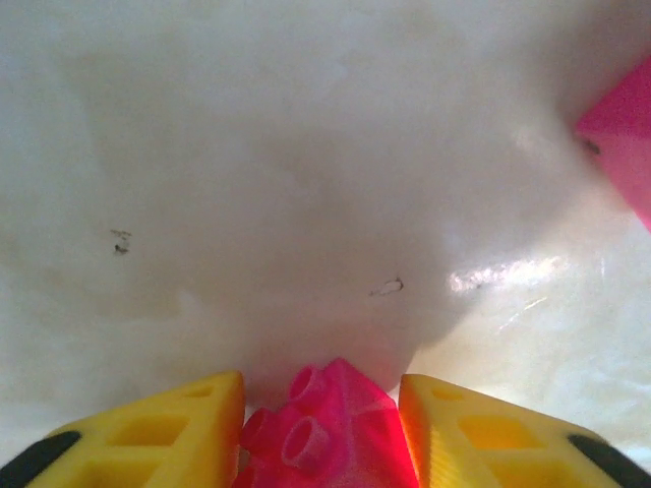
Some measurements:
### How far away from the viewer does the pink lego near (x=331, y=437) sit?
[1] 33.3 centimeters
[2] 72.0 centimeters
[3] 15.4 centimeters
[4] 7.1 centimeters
4

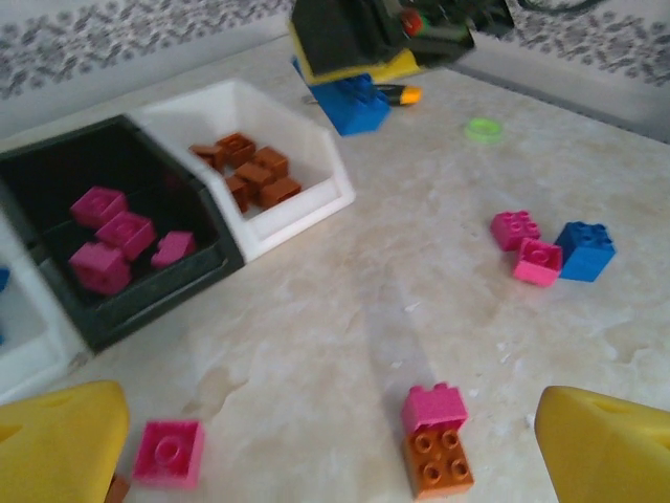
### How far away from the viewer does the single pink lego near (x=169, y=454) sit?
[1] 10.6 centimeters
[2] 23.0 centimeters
2

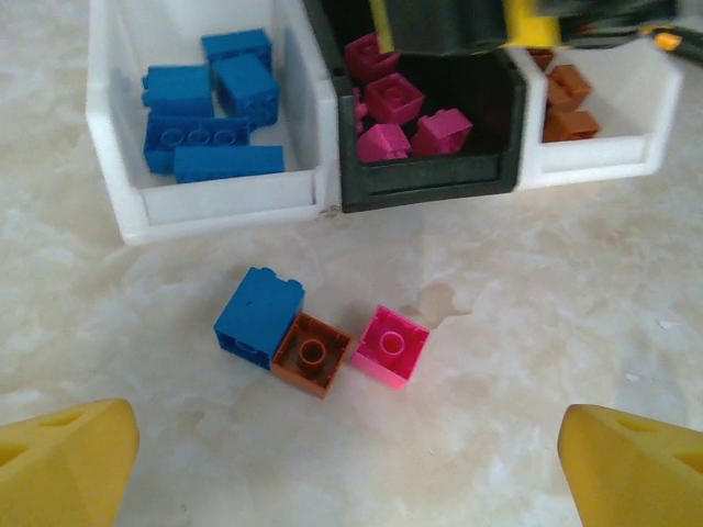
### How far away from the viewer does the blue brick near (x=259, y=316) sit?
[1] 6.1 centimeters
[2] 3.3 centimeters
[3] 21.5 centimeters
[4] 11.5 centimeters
3

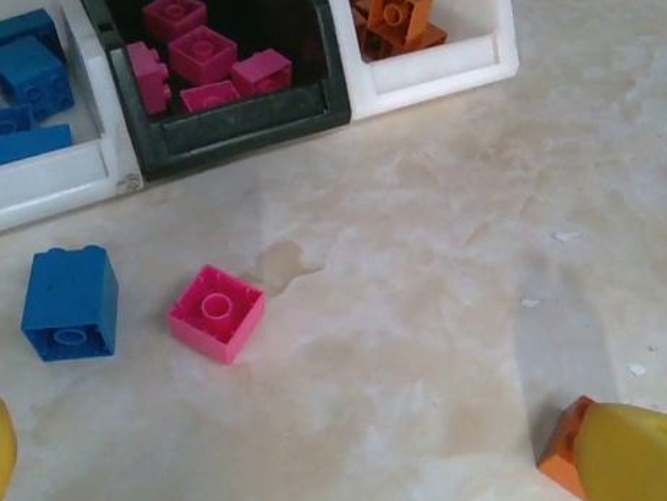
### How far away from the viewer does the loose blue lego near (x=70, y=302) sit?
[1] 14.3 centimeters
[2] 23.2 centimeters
2

